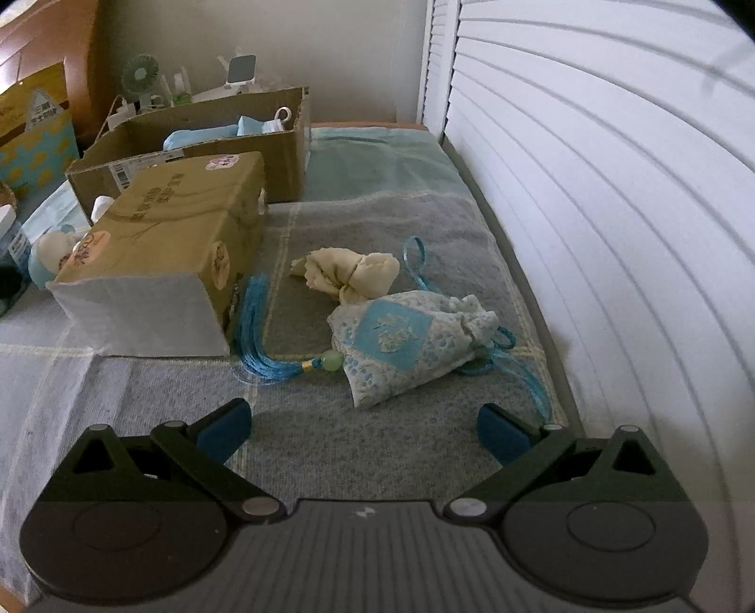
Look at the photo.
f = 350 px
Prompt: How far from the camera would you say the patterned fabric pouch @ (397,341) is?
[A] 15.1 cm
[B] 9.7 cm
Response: A

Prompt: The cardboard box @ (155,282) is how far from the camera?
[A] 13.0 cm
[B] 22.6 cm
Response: A

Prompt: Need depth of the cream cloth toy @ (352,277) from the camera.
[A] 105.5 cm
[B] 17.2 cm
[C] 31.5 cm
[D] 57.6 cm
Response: B

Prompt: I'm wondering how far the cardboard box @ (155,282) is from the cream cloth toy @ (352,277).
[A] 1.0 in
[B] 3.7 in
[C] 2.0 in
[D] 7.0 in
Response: B

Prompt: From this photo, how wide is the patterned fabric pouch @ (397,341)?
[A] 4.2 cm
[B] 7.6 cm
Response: A

